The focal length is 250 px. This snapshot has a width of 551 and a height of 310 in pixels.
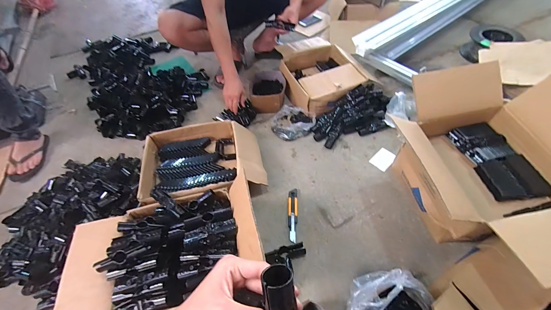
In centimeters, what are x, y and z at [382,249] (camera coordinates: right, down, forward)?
(33.4, 29.5, 77.6)

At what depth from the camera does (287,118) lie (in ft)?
3.65

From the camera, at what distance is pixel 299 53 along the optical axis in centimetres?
120.6

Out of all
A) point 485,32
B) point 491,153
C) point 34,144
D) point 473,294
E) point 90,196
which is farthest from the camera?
point 485,32

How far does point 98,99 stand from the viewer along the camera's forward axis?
4.063ft

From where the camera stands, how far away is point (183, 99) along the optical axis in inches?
47.49

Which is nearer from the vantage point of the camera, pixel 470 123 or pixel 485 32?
pixel 470 123

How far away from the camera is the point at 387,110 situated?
1.01m

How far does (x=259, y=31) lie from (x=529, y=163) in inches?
49.73

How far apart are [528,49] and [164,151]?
5.088ft

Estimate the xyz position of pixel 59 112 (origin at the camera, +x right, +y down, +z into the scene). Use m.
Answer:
(-1.057, -0.209, 1.212)

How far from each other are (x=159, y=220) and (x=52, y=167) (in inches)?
27.40

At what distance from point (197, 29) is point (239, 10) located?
0.23 metres

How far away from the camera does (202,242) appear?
62.5 centimetres

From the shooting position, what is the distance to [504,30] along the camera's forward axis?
1235mm

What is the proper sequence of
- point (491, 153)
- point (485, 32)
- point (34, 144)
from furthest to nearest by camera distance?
point (485, 32), point (34, 144), point (491, 153)

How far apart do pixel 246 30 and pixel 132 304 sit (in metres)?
1.22

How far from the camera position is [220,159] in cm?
94.8

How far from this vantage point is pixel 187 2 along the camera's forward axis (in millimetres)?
1140

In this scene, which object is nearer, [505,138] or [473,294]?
[473,294]

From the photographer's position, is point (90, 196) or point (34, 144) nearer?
point (90, 196)

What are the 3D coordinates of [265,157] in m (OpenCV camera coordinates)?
(-0.041, 0.011, 0.997)

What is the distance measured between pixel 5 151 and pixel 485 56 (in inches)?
83.50
